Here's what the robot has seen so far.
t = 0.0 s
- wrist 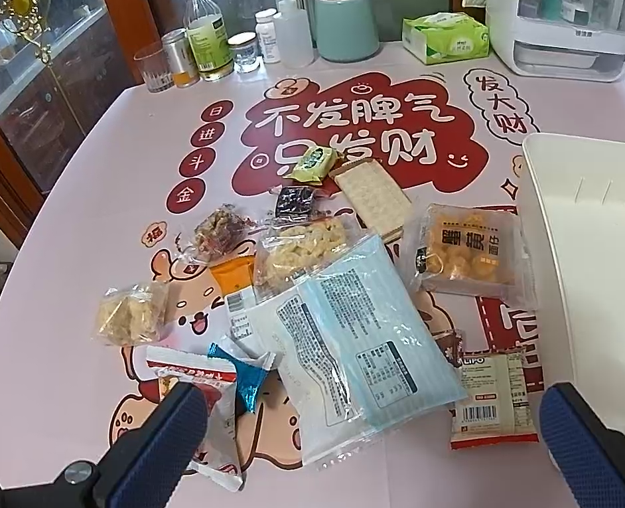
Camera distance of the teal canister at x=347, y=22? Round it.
58 cm.
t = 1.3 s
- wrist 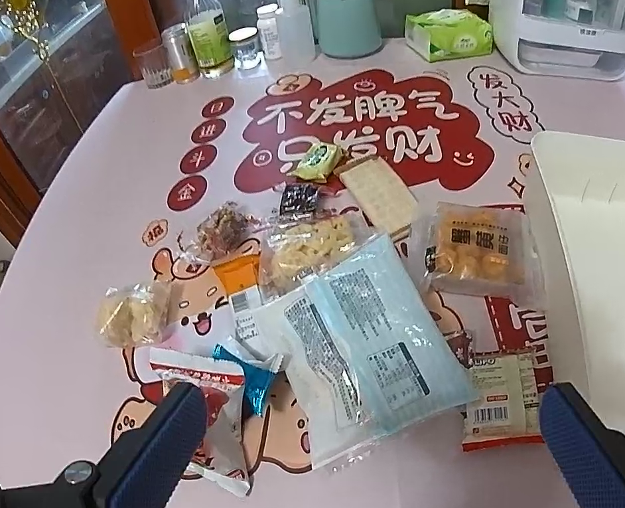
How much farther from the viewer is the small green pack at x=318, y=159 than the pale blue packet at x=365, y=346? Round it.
18 cm.
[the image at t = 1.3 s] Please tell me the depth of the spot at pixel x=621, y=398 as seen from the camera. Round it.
24 cm.
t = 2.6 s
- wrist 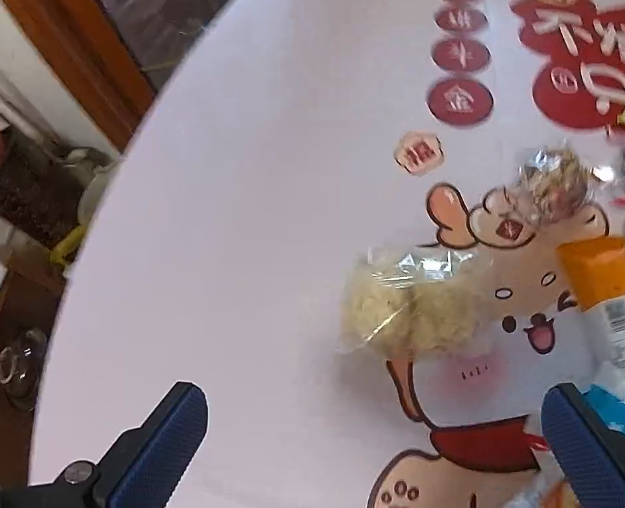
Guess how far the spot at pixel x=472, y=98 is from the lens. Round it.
29 cm.
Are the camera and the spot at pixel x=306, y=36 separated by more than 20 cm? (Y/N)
Y.
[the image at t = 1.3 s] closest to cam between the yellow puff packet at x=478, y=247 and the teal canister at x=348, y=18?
The yellow puff packet.
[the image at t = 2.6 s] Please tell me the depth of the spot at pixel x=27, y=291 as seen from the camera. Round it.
105 cm.
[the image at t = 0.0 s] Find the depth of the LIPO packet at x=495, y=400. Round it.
26 cm.
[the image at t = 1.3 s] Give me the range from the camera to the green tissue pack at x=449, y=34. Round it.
55 cm.
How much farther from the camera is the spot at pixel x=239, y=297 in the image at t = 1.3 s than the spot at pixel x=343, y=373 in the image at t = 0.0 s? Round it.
8 cm.
